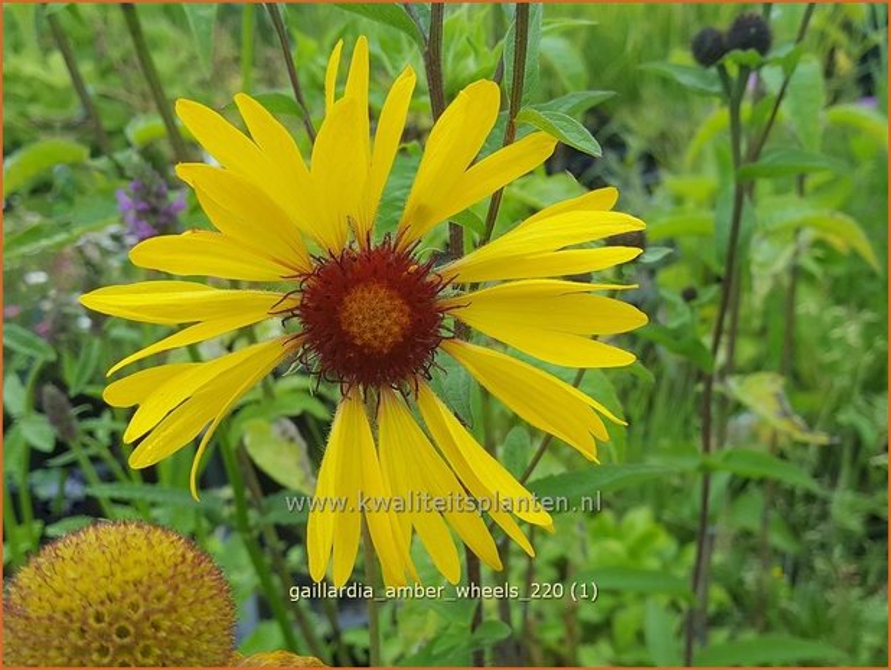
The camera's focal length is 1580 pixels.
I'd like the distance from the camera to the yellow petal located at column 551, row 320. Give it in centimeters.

It's roughly 24.8 centimeters from the lens.

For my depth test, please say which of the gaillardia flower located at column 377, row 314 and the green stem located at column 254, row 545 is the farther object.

Probably the green stem.

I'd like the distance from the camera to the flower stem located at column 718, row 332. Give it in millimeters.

Approximately 361 millimeters.

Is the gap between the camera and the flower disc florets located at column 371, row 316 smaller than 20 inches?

Yes.

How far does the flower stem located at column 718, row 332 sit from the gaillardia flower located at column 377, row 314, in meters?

They're about 0.125 meters apart.

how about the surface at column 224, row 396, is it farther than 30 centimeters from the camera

No.

